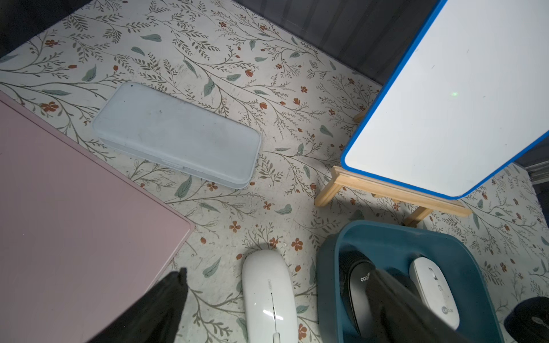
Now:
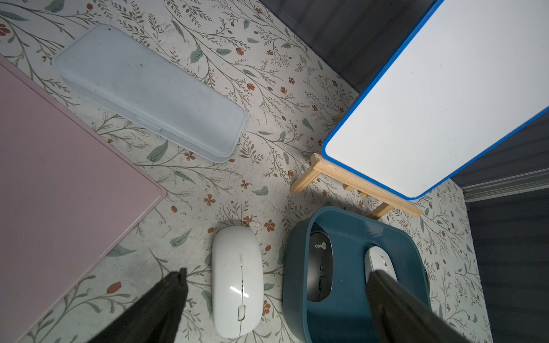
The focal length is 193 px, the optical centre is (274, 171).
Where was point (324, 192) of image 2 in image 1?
[352, 200]
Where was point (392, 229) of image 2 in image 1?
[436, 235]
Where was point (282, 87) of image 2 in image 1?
[295, 99]
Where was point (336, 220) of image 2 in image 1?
[368, 231]
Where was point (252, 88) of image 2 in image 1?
[265, 107]
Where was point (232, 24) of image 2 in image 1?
[239, 48]
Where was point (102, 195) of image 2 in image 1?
[140, 236]
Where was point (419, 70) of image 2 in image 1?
[441, 62]
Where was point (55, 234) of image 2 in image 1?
[107, 277]
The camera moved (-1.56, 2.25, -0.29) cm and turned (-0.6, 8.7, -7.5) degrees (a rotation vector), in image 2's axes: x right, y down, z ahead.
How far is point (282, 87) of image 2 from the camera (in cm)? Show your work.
Match in image 1: (295, 99)
Lens distortion: small, but non-square pixels can throw off triangulation
Estimated depth ≈ 39.5 cm
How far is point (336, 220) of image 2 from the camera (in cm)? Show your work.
Match in image 1: (368, 231)
Lens distortion: small
Corrected for the turn = (368, 231) rotated by (0.6, -8.7, 7.5) degrees = (326, 235)
Shift in y = 235 − 220 = 15 px
Pixels from centre = 235 − 171 = 64 px
Depth = (focal length × move down − pixels from centre × move ahead) ÷ shift = (193 × 2.25 − 64 × (-0.29)) ÷ 15 = (434.25 − (-18.56)) ÷ 15 = 452.81 ÷ 15 = 30.2 cm
